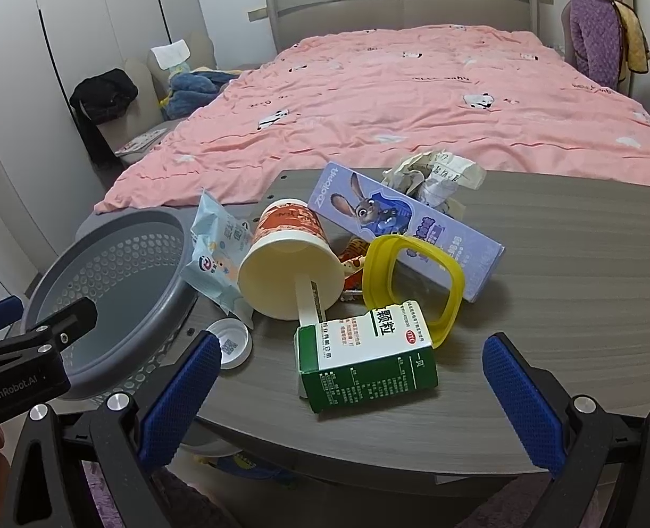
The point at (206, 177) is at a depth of 70 cm.
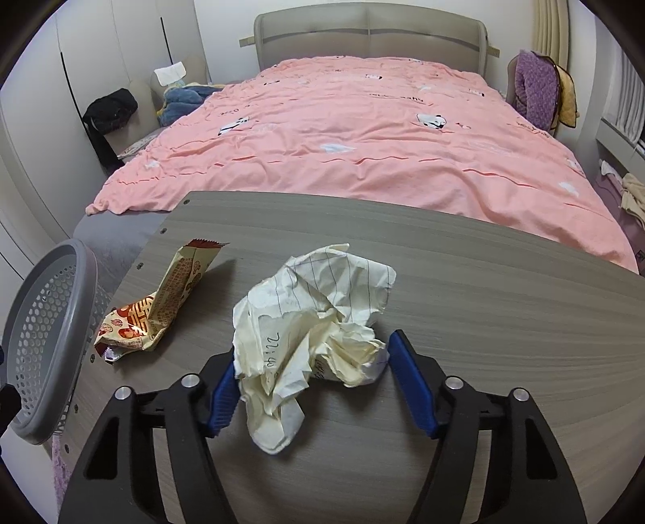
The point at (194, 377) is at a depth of 7 cm.
